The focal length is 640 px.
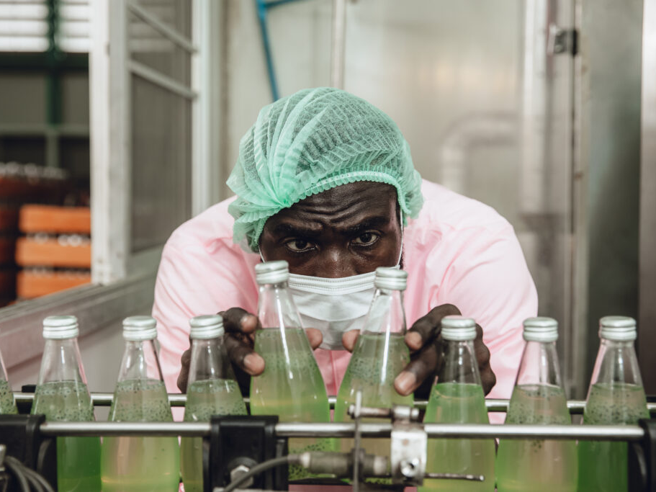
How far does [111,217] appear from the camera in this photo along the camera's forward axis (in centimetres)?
215

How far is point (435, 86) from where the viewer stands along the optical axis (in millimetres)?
2787

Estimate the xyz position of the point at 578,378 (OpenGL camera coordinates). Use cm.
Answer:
(98, -52, -251)

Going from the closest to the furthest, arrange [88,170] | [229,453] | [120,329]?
1. [229,453]
2. [120,329]
3. [88,170]

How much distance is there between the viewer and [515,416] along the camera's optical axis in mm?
769

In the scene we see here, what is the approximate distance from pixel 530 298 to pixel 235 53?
6.95 ft

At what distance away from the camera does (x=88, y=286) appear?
208cm

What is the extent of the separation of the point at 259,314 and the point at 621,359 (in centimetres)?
43

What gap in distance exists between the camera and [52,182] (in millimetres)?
4005

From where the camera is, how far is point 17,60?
22.6 ft

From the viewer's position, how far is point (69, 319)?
753 millimetres

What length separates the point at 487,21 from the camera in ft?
8.95

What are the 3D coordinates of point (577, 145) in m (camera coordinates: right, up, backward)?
(0.99, 0.40, -2.54)

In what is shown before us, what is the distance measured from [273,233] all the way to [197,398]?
415 millimetres

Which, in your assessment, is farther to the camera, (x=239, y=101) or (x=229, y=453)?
(x=239, y=101)

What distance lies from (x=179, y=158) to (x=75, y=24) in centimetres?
335

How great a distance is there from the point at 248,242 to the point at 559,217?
1.78 meters

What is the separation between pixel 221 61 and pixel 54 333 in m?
2.46

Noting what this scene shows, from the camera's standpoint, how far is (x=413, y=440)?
2.06 ft

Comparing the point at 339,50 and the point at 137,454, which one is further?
the point at 339,50

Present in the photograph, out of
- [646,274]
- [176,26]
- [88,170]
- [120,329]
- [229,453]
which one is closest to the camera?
[229,453]

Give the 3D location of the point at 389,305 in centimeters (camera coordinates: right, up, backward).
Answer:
(8, -7, -79)

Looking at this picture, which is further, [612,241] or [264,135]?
[612,241]
